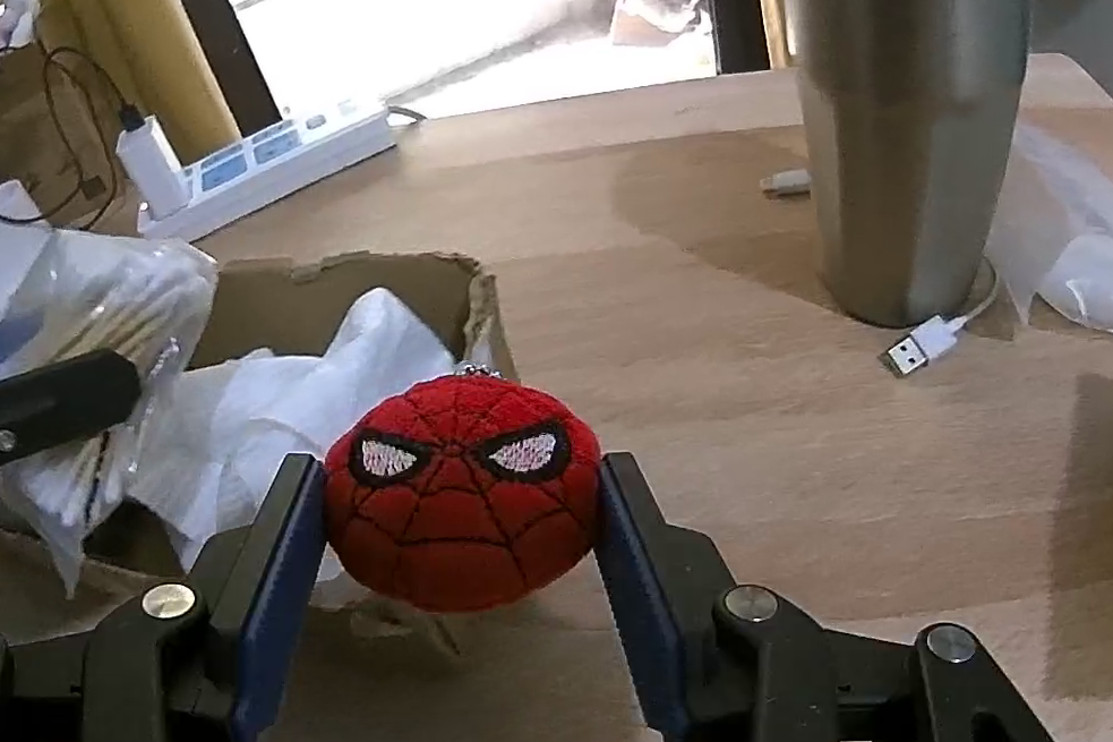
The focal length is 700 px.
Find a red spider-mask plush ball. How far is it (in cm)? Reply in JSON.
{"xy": [462, 509], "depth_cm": 10.7}
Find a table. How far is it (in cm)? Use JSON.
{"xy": [751, 452], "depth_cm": 22.0}
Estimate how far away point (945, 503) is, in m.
0.176
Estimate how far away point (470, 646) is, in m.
0.199
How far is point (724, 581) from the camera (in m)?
0.084
